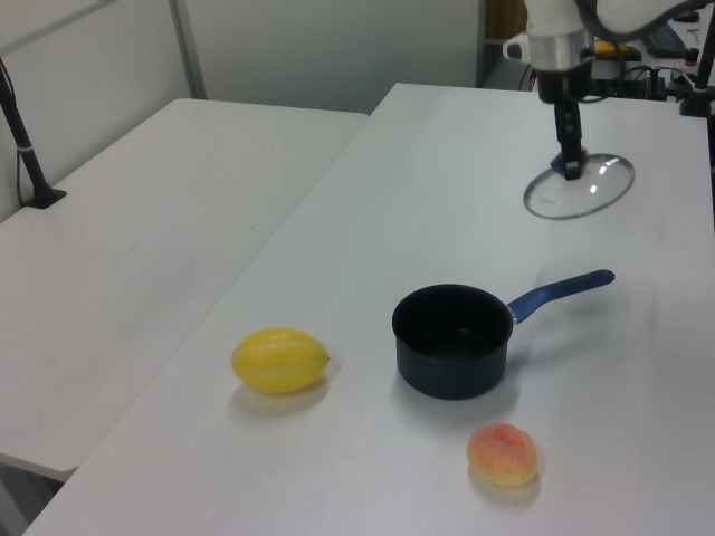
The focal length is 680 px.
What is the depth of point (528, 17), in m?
0.925
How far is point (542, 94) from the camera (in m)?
0.980
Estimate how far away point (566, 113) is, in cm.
97.4
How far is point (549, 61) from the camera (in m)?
0.931
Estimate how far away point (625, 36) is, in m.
0.805
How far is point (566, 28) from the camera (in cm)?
89.8
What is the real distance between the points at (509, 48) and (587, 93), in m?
0.129
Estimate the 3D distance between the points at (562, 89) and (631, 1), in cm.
19.2
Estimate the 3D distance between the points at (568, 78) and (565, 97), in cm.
2.7
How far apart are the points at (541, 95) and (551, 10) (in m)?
0.130
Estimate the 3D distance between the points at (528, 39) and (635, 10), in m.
0.184
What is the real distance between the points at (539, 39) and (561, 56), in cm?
3.8
